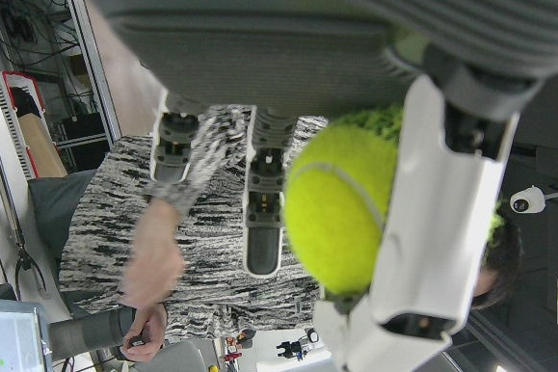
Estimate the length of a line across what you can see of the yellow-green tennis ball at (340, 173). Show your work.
Physical span: about 4.3 cm
Edge pixels: (321, 283), (351, 113)
Span in the image = sqrt((351 - 321)^2 + (283 - 113)^2) = 173 px
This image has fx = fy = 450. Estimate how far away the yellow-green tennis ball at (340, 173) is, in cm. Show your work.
Depth = focal length * physical span / span in the image = 450 * 4.3 / 173 = 11.2 cm
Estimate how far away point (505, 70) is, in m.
0.065
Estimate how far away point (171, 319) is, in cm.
102.7
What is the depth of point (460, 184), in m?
0.075
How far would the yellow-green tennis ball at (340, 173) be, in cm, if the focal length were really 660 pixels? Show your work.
Depth = focal length * physical span / span in the image = 660 * 4.3 / 173 = 16.4 cm
